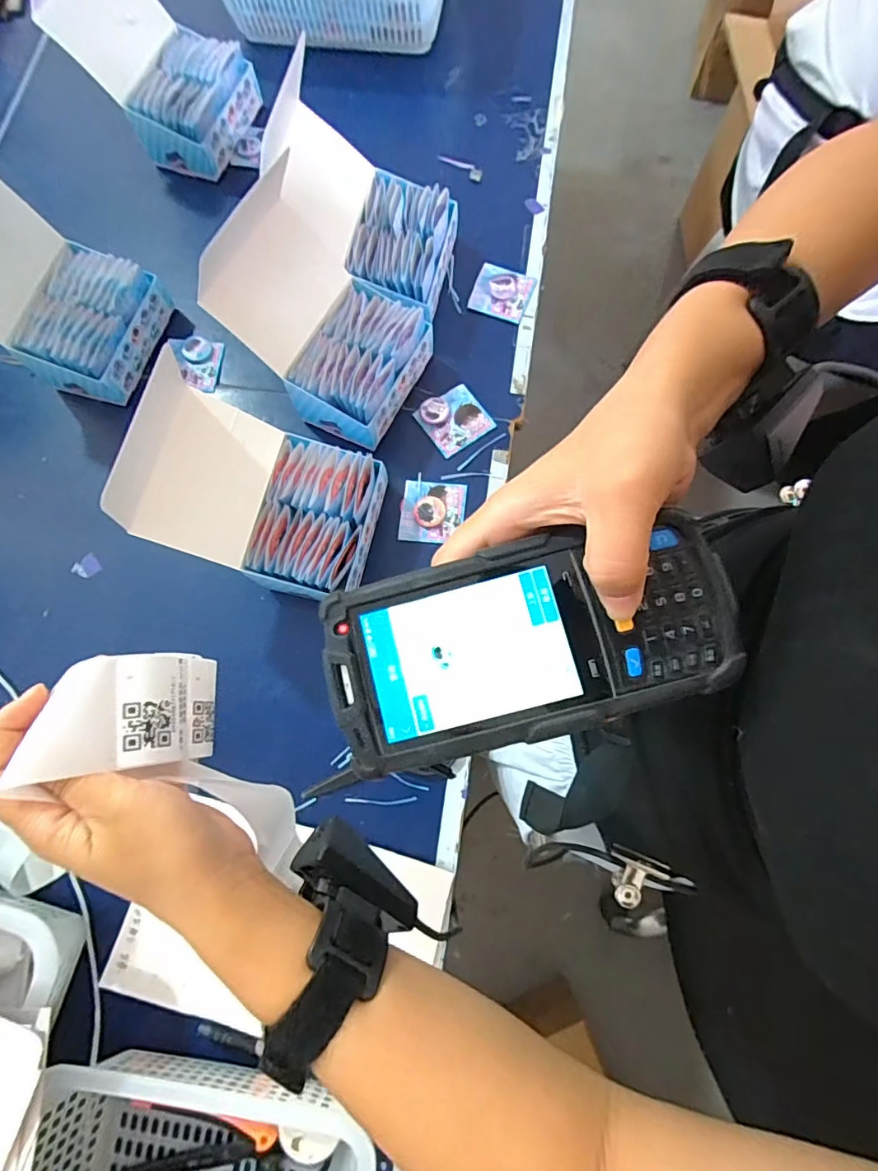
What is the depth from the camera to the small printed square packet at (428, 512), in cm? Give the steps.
Edge pixels: (400, 508), (464, 516)
Real span across the line of sight ≈ 7.0 cm
Apparent span = √((464 - 400)² + (516 - 508)²) = 64 px
Focal length ≈ 520 px
Depth = focal length × real span / apparent span = 520 × 7.0 / 64 = 56.9 cm
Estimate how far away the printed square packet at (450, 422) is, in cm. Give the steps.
Edge pixels: (426, 398), (464, 450)
Real span across the line of sight ≈ 7.2 cm
Apparent span = √((464 - 426)² + (450 - 398)²) = 64 px
Depth = focal length × real span / apparent span = 520 × 7.2 / 64 = 58.5 cm
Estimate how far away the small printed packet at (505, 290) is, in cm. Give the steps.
Edge pixels: (474, 285), (528, 303)
Real span across the line of sight ≈ 7.0 cm
Apparent span = √((528 - 474)² + (303 - 285)²) = 57 px
Depth = focal length × real span / apparent span = 520 × 7.0 / 57 = 63.9 cm
